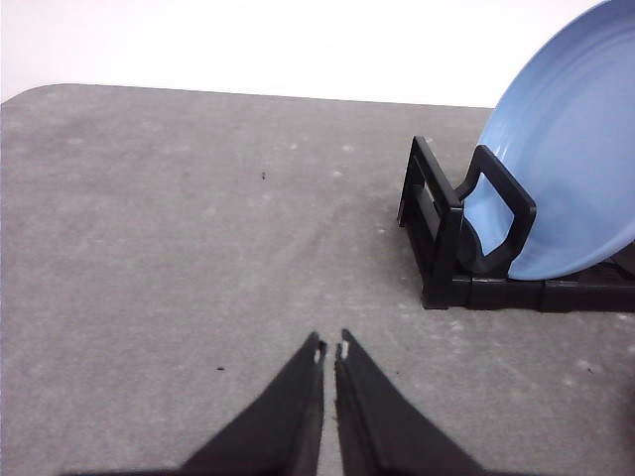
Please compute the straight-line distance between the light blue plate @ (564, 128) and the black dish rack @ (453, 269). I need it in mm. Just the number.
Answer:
142
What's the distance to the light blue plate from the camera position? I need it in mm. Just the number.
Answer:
344
